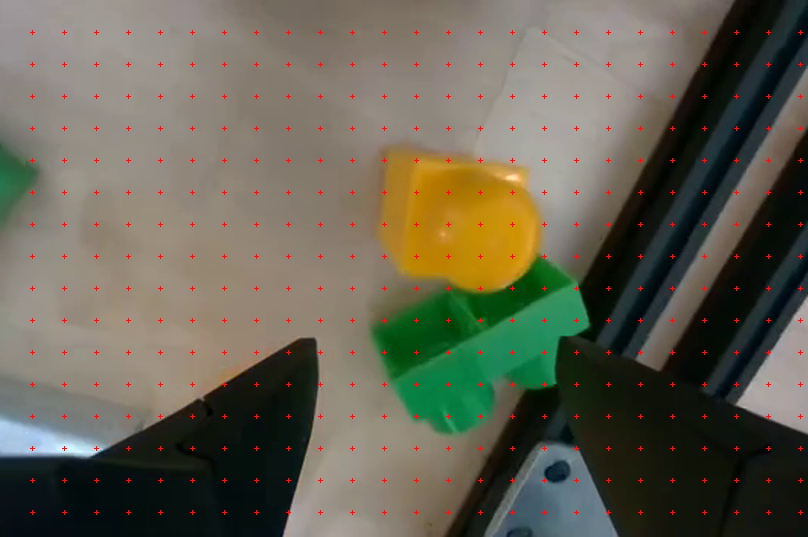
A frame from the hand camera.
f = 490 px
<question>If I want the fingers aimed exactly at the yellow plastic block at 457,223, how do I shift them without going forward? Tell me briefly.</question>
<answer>0.006 meters to the right and 0.026 meters up, roughly.</answer>
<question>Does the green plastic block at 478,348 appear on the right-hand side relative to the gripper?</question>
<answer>yes</answer>
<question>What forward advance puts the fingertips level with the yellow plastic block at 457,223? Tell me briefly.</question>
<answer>Still 0.018 meters.</answer>
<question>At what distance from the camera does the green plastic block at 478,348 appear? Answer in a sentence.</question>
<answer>Its depth is about 0.145 meters.</answer>
